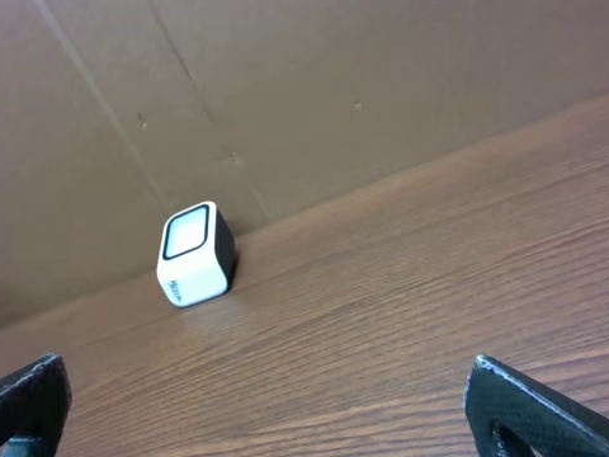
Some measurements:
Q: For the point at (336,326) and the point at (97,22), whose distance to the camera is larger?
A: point at (97,22)
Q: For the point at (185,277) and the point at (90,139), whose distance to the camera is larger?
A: point at (90,139)
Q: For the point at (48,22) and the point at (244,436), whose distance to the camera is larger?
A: point at (48,22)
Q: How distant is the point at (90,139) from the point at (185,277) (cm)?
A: 29.2
